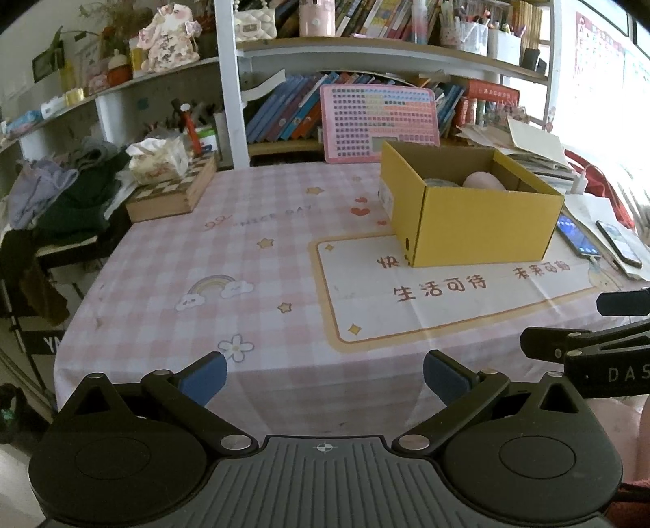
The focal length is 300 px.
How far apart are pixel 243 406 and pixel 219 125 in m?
0.71

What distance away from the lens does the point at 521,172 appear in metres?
0.42

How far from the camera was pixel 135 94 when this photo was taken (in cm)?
73.3

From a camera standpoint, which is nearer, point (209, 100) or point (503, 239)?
point (503, 239)

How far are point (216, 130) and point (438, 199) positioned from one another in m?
0.66

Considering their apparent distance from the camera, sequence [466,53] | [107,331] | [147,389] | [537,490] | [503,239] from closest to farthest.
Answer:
[537,490], [147,389], [107,331], [503,239], [466,53]

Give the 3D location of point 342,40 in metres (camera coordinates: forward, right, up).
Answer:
(0.547, 0.039, 0.563)

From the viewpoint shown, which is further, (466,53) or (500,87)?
(500,87)

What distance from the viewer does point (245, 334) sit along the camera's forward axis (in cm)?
31.2

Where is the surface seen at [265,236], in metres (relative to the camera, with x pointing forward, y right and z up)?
(0.456, -0.093, 0.068)

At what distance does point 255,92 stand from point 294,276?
0.53 meters

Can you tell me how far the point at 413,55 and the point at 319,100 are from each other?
30.6cm

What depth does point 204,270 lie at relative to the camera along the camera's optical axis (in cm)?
39.7

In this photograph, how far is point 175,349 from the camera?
0.967ft

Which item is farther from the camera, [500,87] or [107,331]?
[500,87]

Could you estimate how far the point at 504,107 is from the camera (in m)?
0.71

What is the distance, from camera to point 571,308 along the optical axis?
318mm

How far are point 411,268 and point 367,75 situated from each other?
0.61 meters

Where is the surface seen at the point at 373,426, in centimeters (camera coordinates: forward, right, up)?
(32.7, 5.5, -17.2)

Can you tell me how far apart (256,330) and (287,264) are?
11.6 centimetres

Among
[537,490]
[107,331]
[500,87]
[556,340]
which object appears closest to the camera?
[537,490]

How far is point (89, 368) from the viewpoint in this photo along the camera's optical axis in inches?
10.41

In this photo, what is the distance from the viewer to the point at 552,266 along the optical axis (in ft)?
1.27
